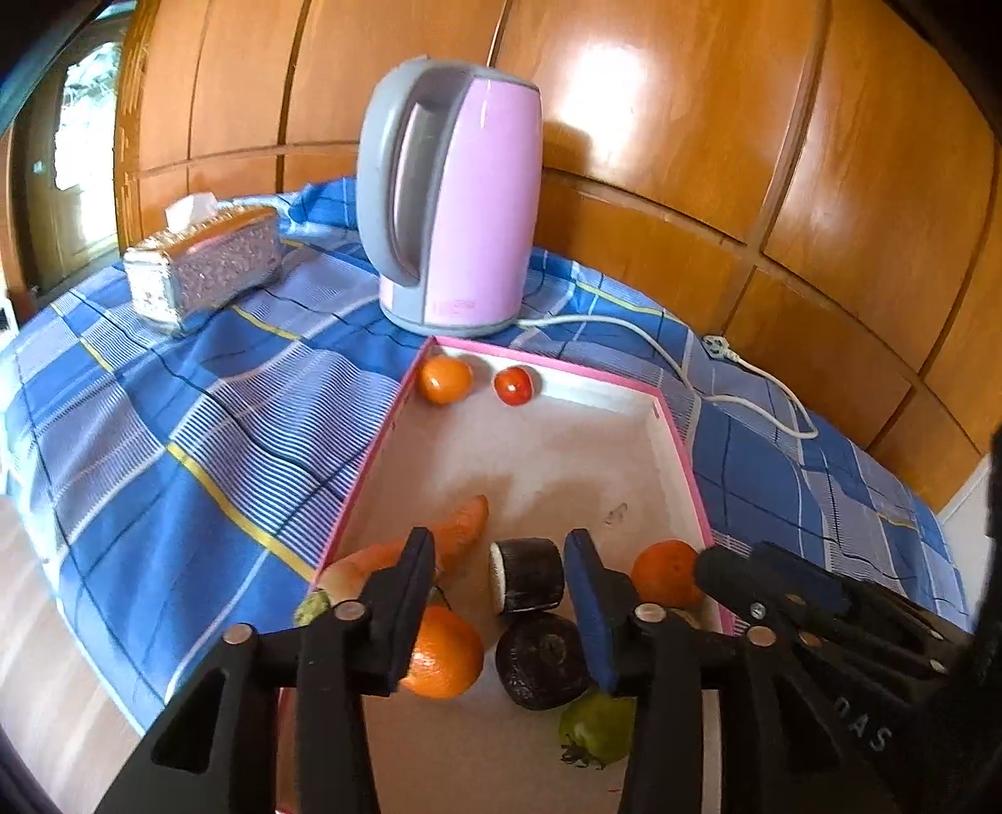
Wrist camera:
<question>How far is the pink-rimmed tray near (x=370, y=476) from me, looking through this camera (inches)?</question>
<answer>roughly 7.3in</answer>
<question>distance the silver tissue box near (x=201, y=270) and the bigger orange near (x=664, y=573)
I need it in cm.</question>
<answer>roughly 44.8cm</answer>
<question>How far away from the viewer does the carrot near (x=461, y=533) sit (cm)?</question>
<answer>roughly 17.4cm</answer>
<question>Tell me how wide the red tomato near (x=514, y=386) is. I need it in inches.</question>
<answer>roughly 1.1in</answer>
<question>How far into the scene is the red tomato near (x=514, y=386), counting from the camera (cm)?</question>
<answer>roughly 26.8cm</answer>
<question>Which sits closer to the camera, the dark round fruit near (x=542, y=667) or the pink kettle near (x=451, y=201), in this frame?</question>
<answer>the dark round fruit</answer>
